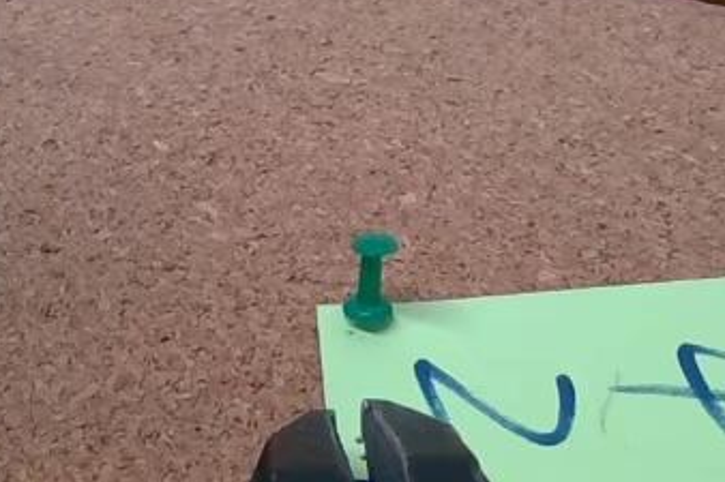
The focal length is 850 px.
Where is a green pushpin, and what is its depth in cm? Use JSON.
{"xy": [367, 285], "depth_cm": 12.6}
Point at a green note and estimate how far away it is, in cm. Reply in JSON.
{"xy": [648, 431], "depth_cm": 11.1}
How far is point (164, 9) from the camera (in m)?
0.217
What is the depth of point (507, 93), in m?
0.171
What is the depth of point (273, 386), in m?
0.124
